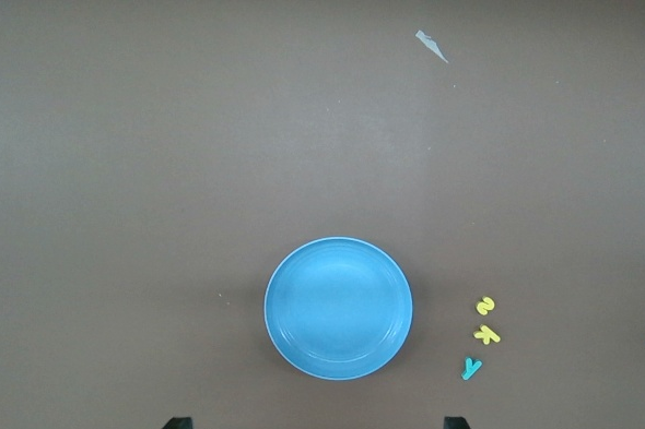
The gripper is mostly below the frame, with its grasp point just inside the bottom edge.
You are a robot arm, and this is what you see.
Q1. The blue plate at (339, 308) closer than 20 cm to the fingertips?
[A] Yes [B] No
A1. [B]

